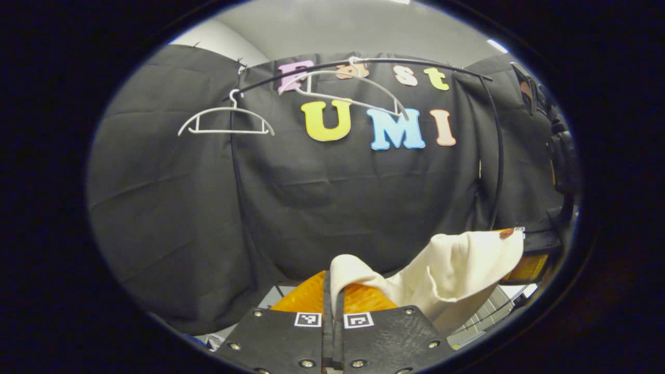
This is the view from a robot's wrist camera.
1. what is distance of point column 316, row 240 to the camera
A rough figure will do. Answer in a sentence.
It's 36 inches away.
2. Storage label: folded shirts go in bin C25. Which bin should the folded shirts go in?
Bin C25
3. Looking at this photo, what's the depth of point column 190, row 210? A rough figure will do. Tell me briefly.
24 inches or so.
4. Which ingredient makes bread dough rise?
Yeast
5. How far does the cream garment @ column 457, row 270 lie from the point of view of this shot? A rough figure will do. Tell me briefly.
5 inches.
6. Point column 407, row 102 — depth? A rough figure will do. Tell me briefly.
31 inches from the camera.
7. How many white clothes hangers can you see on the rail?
Two
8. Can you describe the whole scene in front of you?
A black curtain fills the background, with colourful letters on it and white hangers on a dark rail in front. Below, my black gripper with orange fingers is by a piece of cream fabric. The view is round, with dark edges like a fisheye lens.
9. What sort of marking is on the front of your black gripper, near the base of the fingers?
Black-and-white square tags
